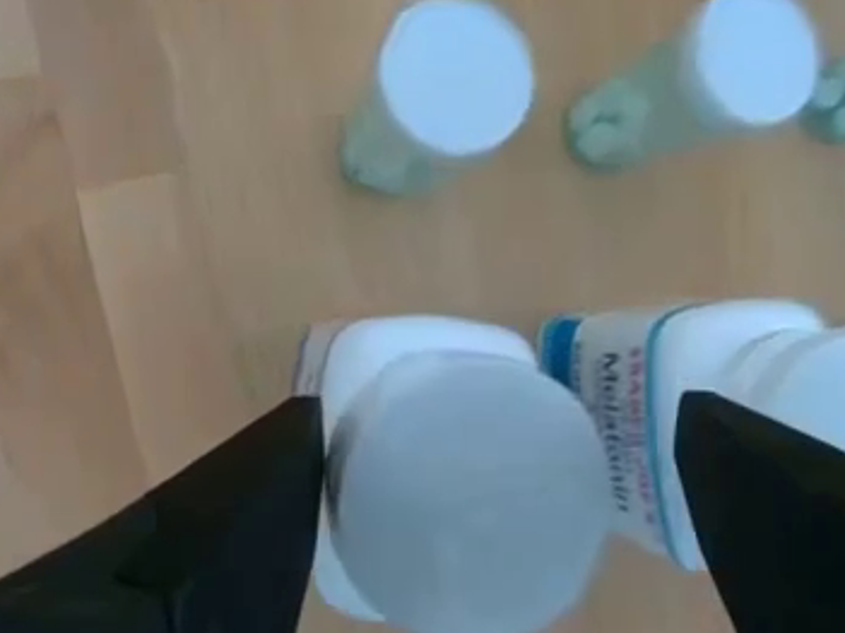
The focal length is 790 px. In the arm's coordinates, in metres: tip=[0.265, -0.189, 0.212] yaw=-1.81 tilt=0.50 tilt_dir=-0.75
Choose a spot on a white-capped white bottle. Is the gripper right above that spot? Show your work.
White-capped white bottle: at (463, 489)
Spot straight below the gripper: (502, 443)
Offset right in the image ≈ -0.010 m
Offset up in the image ≈ -0.004 m
Image right, in the arm's axes = (cos(yaw), sin(yaw)) = (cos(-1.81), sin(-1.81)) = (-0.237, -0.972)
Image up, in the arm's axes = (-sin(yaw), cos(yaw)) = (0.972, -0.237)
Move = offset right · image right + offset up · image up = -0.010 · (-0.237, -0.972) + (-0.004) · (0.972, -0.237) = (-0.002, 0.011) m
Target = tip + move = (0.265, -0.189) + (-0.002, 0.011) = (0.263, -0.178) m
Distance to move = √((-0.002)² + 0.011²) = 0.011 m
Lined up (within 0.02 m)? 0.011 < 0.02, so yes
